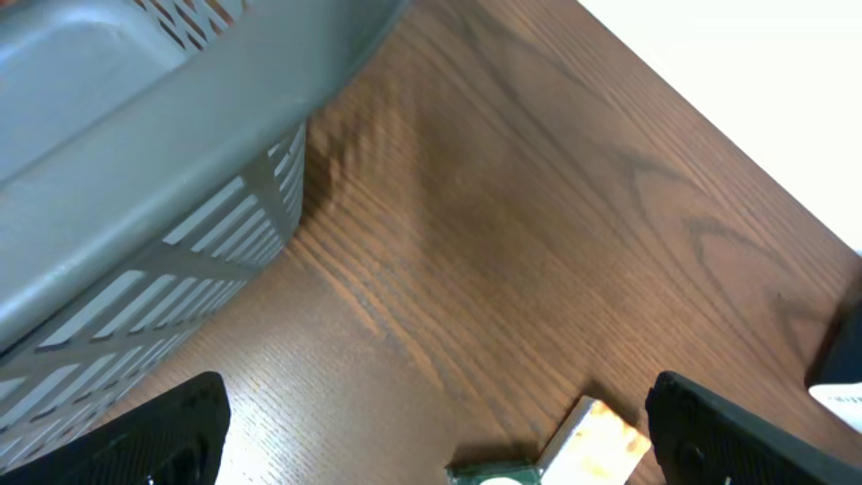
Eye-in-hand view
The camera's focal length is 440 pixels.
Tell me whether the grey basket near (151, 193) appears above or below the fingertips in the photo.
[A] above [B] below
[A]
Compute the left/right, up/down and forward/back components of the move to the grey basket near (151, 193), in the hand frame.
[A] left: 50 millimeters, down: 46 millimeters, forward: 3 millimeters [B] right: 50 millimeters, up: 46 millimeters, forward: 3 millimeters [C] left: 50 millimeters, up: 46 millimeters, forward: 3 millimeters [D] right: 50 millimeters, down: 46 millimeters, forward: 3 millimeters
[C]
